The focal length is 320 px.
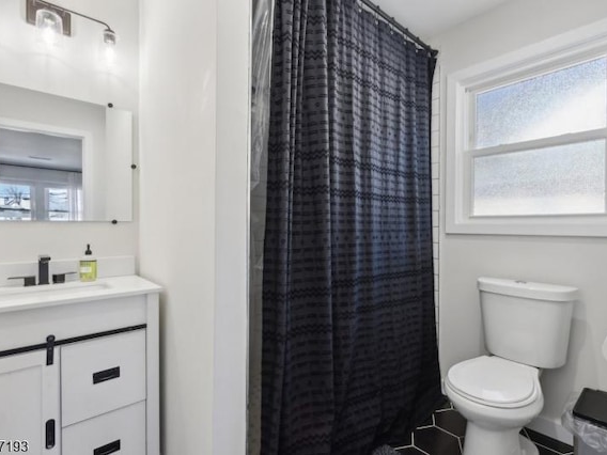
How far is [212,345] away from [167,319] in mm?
446

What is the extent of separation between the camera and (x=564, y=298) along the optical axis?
1518 millimetres

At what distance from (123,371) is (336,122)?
1.38 m

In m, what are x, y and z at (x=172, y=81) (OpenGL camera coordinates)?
(-0.54, 0.61, -1.36)

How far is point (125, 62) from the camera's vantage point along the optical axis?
1.72m

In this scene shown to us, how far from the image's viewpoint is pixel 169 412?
1.37 meters

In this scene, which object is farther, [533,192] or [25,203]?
[533,192]

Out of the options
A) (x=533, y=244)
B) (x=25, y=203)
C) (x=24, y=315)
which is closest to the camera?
(x=24, y=315)

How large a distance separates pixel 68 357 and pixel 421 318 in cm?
179

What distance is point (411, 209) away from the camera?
1986 millimetres

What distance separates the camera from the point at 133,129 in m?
1.74

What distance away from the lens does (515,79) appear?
1.88m

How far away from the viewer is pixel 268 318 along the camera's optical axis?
131 centimetres

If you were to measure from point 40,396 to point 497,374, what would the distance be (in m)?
1.85

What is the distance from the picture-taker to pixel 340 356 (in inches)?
59.2

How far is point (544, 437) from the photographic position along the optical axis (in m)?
1.69

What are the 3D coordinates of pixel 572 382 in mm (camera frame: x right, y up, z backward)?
(1396, -807, -1629)

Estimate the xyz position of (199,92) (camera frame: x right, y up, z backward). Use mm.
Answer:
(-361, 470, -1133)

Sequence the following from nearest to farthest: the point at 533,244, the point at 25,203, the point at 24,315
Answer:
the point at 24,315 → the point at 25,203 → the point at 533,244

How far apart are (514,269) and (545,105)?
3.13 ft

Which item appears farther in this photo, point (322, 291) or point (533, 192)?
point (533, 192)

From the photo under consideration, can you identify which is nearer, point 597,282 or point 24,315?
point 24,315

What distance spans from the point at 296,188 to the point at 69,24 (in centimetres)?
134
